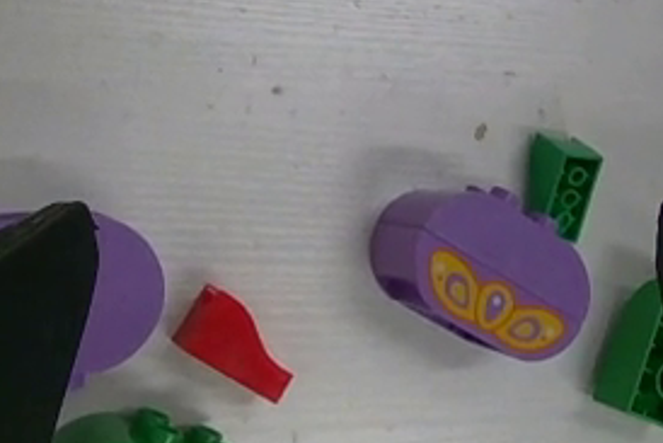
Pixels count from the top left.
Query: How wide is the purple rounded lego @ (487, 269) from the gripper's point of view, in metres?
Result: 0.043 m
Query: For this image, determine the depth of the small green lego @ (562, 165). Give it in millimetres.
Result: 308 mm
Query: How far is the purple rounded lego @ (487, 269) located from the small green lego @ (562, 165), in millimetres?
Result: 52 mm
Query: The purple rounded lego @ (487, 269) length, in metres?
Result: 0.070 m
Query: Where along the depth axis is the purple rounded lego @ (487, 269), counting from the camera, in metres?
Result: 0.275 m
